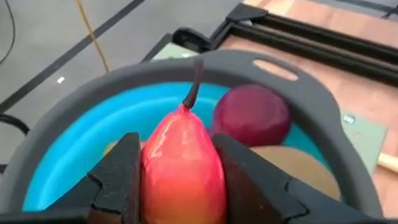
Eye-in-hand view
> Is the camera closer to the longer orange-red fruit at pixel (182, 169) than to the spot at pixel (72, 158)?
yes
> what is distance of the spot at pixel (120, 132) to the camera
I'd estimate 25 cm.
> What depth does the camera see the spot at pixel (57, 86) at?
That's 174 cm.
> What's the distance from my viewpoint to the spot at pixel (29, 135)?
Somewhere near 21 cm.
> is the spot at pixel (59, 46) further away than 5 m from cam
no
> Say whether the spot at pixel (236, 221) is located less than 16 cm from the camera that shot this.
yes
